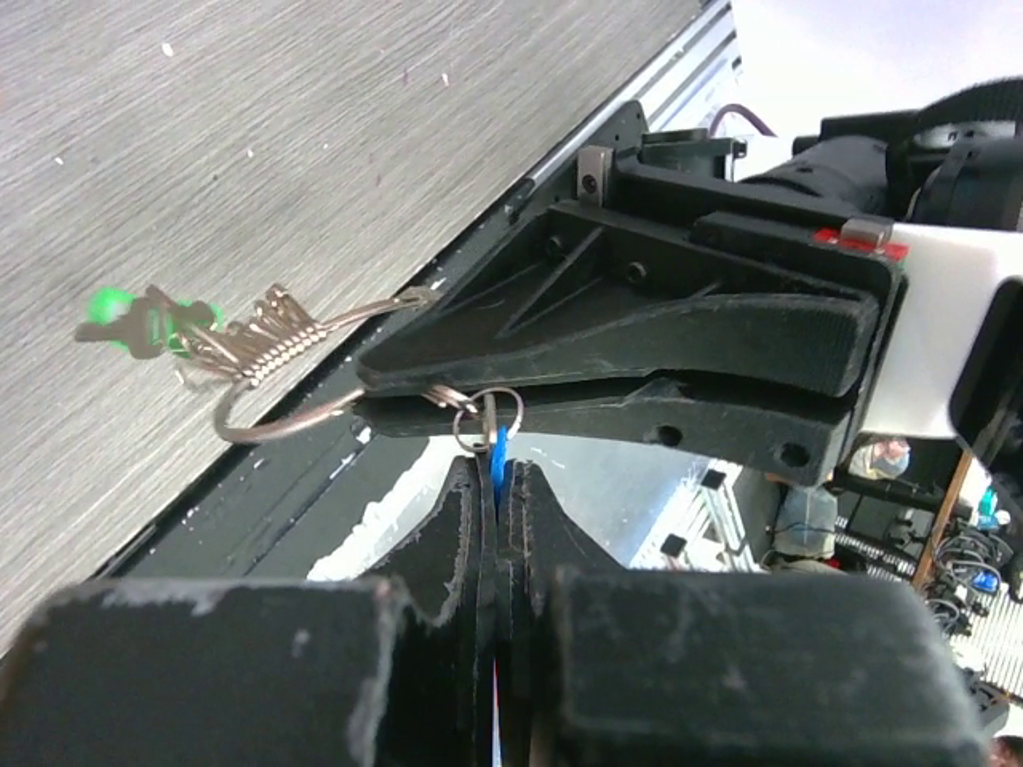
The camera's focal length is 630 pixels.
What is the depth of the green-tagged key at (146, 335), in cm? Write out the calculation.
Real span ~ 3.3 cm
Edges: (140, 358), (156, 299)
Apparent span = sqrt((156 - 140)**2 + (358 - 299)**2) = 61 px
Depth = focal length * real span / apparent span = 630 * 3.3 / 61 = 34.1 cm
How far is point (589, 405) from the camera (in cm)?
16.3
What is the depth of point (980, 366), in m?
0.149
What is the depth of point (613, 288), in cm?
17.1
